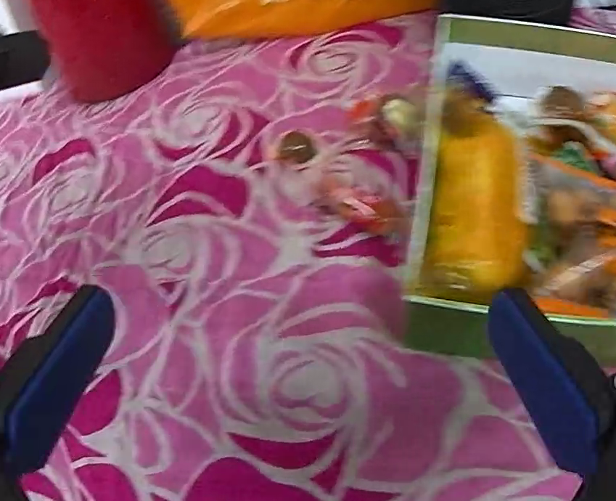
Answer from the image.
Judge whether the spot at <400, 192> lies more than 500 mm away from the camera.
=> No.
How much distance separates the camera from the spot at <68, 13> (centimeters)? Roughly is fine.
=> 34 cm.
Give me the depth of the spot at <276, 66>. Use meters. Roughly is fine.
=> 0.37 m.
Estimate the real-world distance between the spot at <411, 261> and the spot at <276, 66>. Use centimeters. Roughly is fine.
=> 27 cm.
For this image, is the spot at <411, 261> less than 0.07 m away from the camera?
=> No.
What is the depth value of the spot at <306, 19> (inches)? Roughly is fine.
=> 15 in.
